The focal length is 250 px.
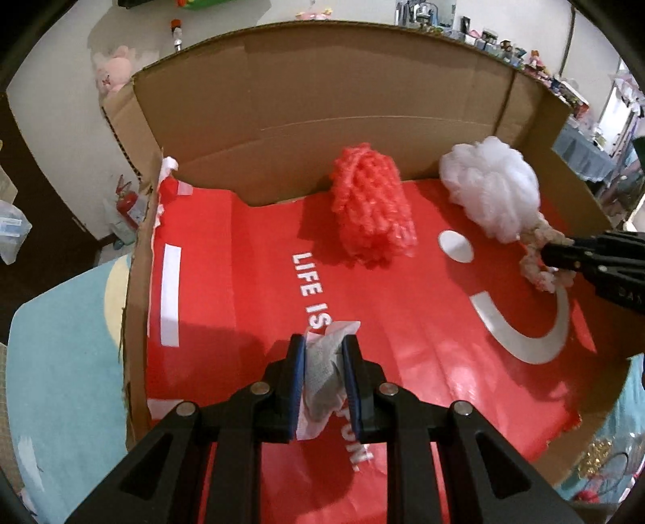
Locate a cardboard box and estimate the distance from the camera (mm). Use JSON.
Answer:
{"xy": [323, 101], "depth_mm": 126}

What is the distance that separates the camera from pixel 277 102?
11.9 centimetres

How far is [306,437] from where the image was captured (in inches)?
3.99

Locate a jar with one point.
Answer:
(605,464)

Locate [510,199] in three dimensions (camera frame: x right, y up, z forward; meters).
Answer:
(0.138, 0.059, 0.137)

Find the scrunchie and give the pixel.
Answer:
[538, 268]

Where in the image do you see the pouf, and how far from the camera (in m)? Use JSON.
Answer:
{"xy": [492, 186], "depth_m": 0.143}

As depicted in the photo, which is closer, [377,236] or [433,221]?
[377,236]

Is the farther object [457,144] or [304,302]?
[457,144]

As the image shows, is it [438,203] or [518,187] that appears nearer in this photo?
[518,187]

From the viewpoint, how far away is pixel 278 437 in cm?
6.5

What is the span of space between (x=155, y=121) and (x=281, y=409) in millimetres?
164

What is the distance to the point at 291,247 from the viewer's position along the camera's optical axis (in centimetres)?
17.2

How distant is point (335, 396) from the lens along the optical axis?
0.104m

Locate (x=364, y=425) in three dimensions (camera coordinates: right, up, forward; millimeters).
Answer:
(13, -44, 65)

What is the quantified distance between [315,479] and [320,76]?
0.226 metres

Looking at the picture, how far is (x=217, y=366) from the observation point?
0.363 ft

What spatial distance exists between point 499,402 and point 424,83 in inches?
8.66

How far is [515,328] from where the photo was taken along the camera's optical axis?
13.8 centimetres

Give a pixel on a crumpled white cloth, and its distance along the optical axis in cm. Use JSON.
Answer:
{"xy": [323, 363], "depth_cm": 10.8}

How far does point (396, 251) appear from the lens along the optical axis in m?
0.141

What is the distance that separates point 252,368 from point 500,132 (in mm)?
285
